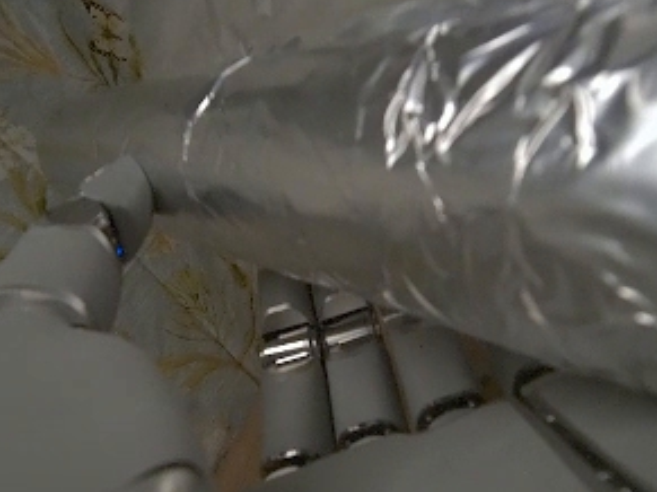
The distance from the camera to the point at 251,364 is twenty inches.
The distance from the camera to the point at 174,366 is eighteen inches.
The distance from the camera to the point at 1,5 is twenty inches.
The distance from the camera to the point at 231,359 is twenty inches.
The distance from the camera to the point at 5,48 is nineteen inches.
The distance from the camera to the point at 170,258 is twenty inches.
